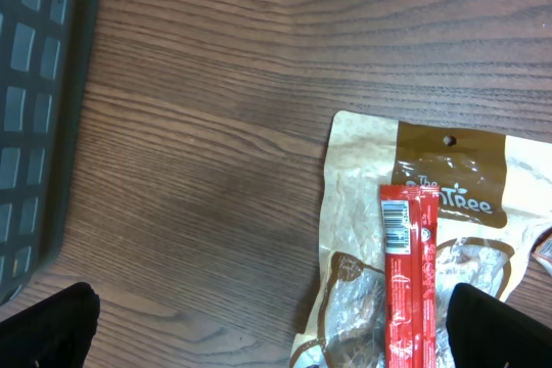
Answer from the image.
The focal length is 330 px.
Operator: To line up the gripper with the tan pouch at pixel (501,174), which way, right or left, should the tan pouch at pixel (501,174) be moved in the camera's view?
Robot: left
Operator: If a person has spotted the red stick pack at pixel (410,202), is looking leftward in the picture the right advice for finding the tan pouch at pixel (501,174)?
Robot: no
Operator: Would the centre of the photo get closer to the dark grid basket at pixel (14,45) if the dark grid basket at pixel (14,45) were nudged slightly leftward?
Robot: no
